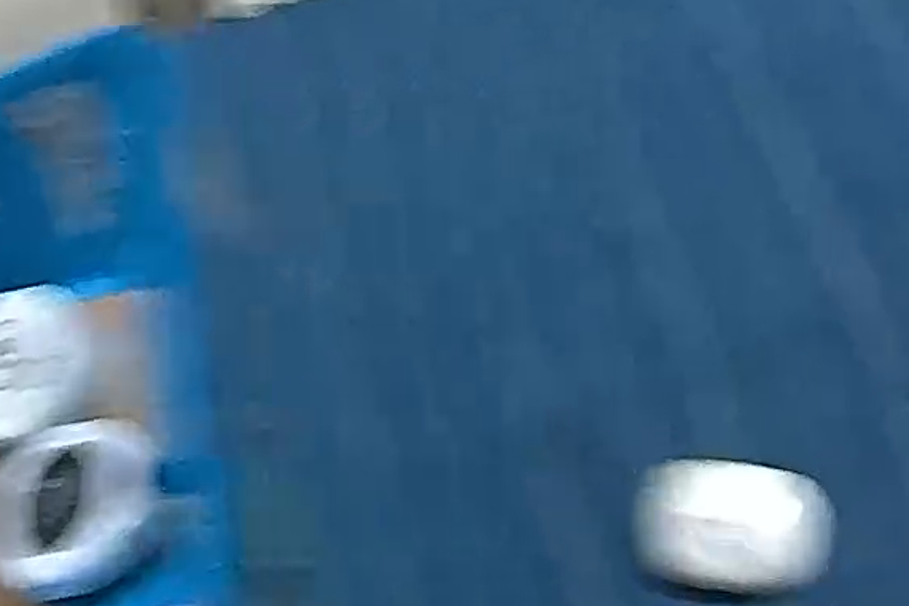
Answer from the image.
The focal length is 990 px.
the white case broader than 1 inch
a. No
b. Yes
b
In the real world, how long is the white case?
a. 1.8 inches
b. 3.0 inches
b
